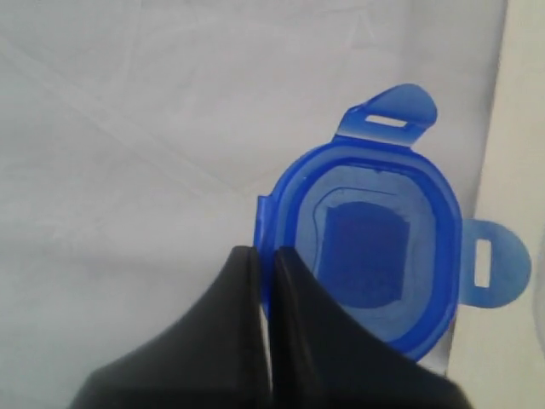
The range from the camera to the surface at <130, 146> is 51.6 centimetres.
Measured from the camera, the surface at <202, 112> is 51.3 centimetres away.
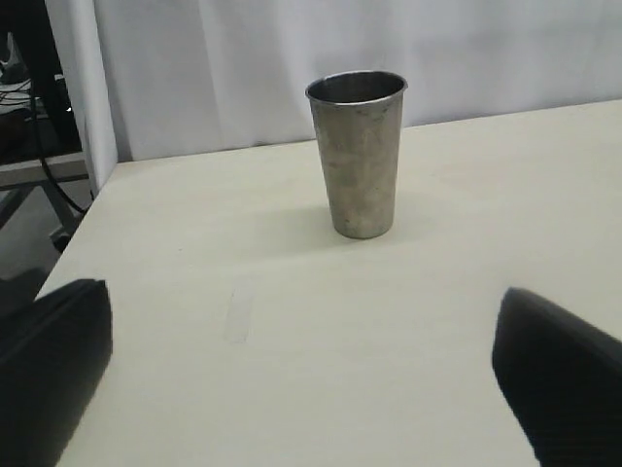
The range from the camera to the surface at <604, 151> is 56.2 centimetres.
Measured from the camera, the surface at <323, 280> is 42.2 centimetres away.
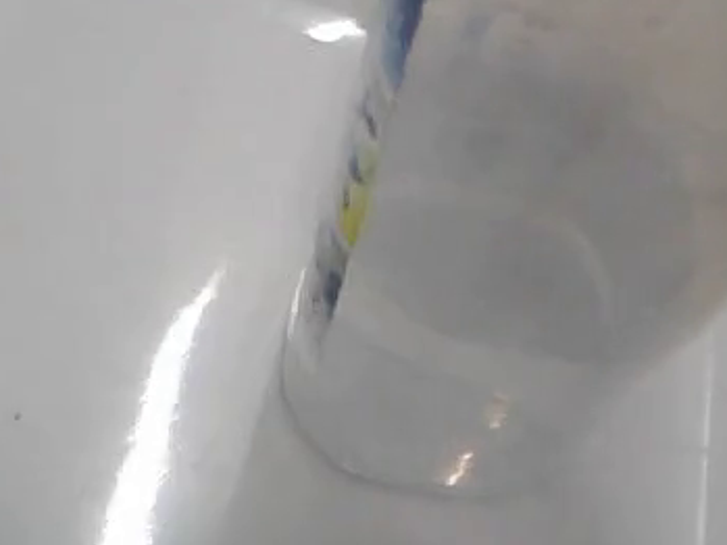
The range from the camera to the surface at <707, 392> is 21.9 centimetres.
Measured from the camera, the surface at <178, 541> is 17.6 centimetres away.
